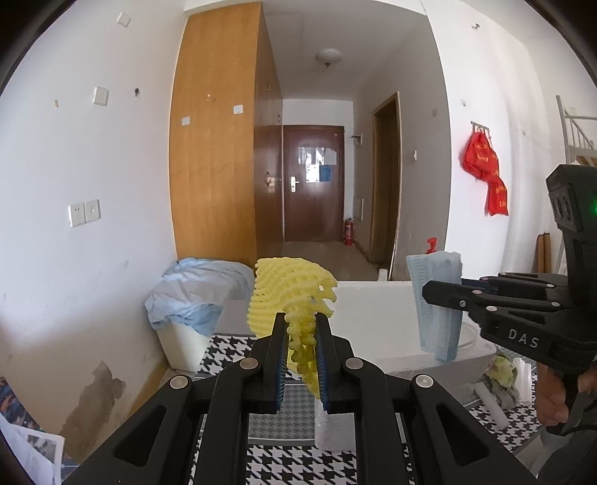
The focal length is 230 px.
Query: Is the spot at (311, 155) nearer to the point the photo was taken from than the spot at (396, 269)?
Result: No
Query: Tell me how far it is between the spot at (396, 269) and the spot at (446, 122). Report lengths in feet.
Result: 4.8
Query: What's the z-distance of the spot at (267, 338) from the camera (feet)?
Result: 0.3
Query: Is the spot at (419, 212) farther from the camera than the spot at (274, 228), or is it the other way around?
Result: spot at (274, 228)
Query: Is the spot at (446, 122) nearer the camera than the spot at (144, 387), or is it the reverse?
Result: spot at (144, 387)
